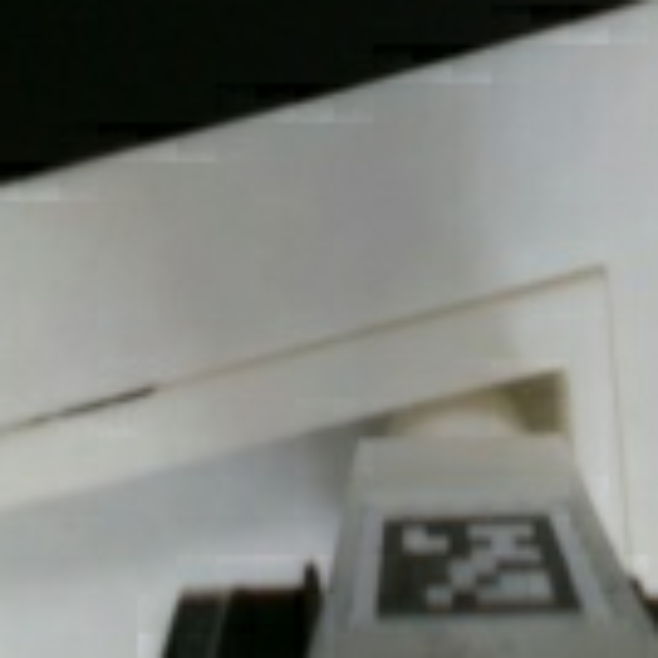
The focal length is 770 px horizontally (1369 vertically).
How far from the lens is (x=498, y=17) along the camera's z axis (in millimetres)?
136

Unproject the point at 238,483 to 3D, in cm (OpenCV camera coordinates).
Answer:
(-1.7, 1.6, 14.9)

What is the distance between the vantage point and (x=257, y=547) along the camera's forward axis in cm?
15.0

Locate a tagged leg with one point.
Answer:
[473, 537]

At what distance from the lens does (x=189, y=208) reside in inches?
4.73

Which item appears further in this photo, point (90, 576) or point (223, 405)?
point (90, 576)

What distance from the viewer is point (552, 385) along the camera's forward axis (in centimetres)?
11.6

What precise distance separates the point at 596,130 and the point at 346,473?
0.060m

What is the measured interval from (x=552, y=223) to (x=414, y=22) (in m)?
0.039

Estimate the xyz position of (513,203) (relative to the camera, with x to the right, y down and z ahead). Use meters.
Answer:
(0.027, -0.010, 0.113)

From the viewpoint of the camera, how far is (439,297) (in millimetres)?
115

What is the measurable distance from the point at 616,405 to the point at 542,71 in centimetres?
3.0

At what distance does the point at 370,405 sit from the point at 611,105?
44mm

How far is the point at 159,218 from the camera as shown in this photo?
0.397ft

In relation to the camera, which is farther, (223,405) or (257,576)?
(257,576)

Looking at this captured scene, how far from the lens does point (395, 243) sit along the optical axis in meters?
0.116

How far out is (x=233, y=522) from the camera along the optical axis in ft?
0.491

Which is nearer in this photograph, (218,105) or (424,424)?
(424,424)
